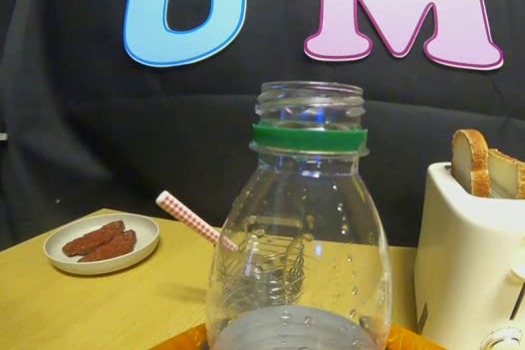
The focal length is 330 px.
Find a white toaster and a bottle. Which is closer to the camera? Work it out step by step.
White toaster: at (502, 244), depth: about 17.7 cm
Bottle: at (299, 279), depth: about 8.6 cm
Compare the depths: 8.6 < 17.7
Answer: bottle
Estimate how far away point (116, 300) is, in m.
0.325
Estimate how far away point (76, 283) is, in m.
0.351
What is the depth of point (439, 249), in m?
0.245
